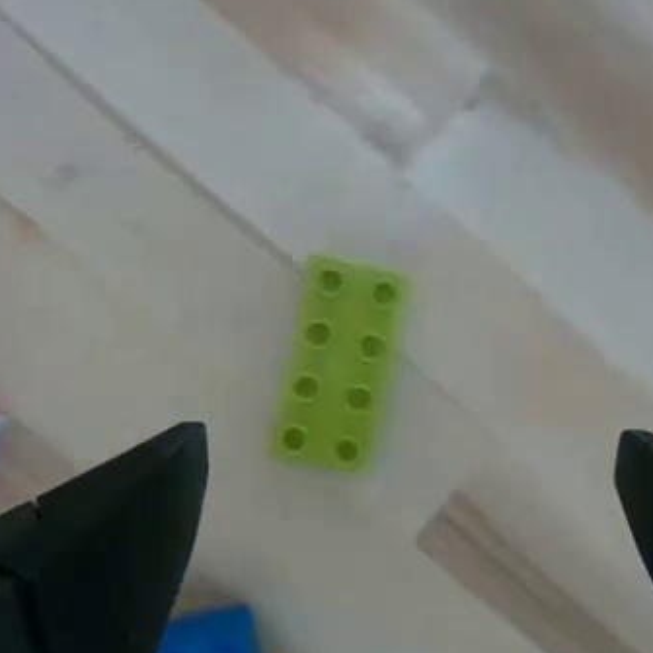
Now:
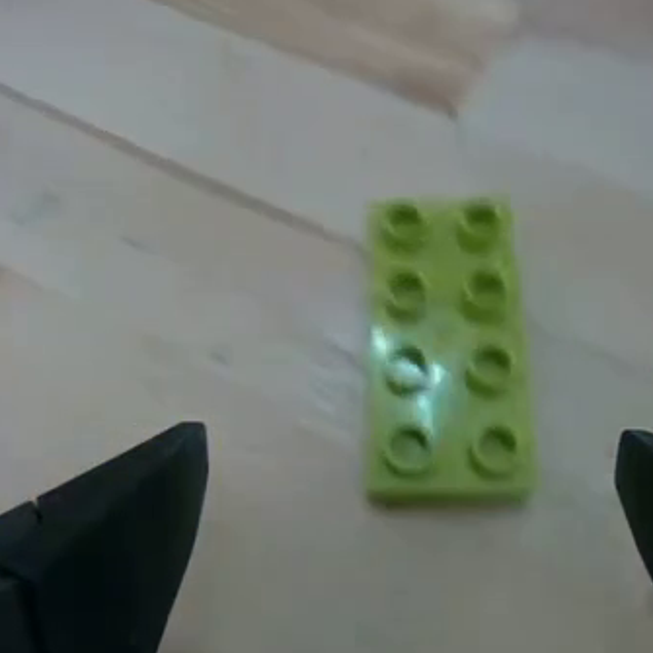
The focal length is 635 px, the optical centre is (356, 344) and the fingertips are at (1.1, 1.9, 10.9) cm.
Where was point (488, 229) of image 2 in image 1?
[387, 302]
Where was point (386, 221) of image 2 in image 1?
[318, 279]
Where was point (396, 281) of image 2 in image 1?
[312, 326]
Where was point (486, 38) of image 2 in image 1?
[455, 98]
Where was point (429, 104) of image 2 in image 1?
[386, 161]
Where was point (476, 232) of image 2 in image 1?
[377, 305]
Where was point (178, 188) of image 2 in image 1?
[173, 189]
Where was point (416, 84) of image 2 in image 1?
[383, 136]
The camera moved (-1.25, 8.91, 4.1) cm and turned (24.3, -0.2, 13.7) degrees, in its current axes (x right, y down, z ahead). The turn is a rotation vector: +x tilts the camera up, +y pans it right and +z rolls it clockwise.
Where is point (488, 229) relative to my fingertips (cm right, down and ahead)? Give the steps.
Match in image 1: (387, 302)
Lens distortion: small
Without the rotation = (387, 302) rotated by (-24.3, 0.2, -13.7) degrees = (414, 572)
Parallax in y = 572 - 229 = 343 px
Pixels from centre = 572 - 344 = 228 px
Depth = (focal length × move down - pixels from centre × move ahead) / parallax = (635 × 8.91 - 228 × 4.1) / 343 = (5657.85 - 934.8) / 343 = 4723.05 / 343 = 13.8 cm
Right of the camera = (x - centre x) × depth / focal length = (488 - 356) × 13.8 / 635 = 2.9 cm
Down from the camera = (y - centre y) × depth / focal length = (229 - 344) × 13.8 / 635 = -2.5 cm
Offset = (right, down, depth) - fingertips = (2.9, -2.5, 13.8) - (1.1, 1.9, 10.9) = (1.8, -4.4, 2.9) cm
Would the fingertips close on that exact spot? no
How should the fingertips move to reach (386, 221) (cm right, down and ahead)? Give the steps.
Match in image 1: (318, 279)
Lens distortion: small
Without the rotation = (318, 279) rotated by (-24.3, 0.2, -13.7) degrees = (337, 565)
Parallax in y = 565 - 221 = 344 px
Pixels from centre = 565 - 344 = 221 px
Depth = (focal length × move down - pixels from centre × move ahead) / parallax = (635 × 8.91 - 221 × 4.1) / 344 = (5657.85 - 906.1) / 344 = 4751.75 / 344 = 13.8 cm
Right of the camera = (x - centre x) × depth / focal length = (386 - 356) × 13.8 / 635 = 0.7 cm
Down from the camera = (y - centre y) × depth / focal length = (221 - 344) × 13.8 / 635 = -2.7 cm
Offset = (right, down, depth) - fingertips = (0.7, -2.7, 13.8) - (1.1, 1.9, 10.9) = (-0.4, -4.6, 2.9) cm
Would the fingertips close on that exact spot? no
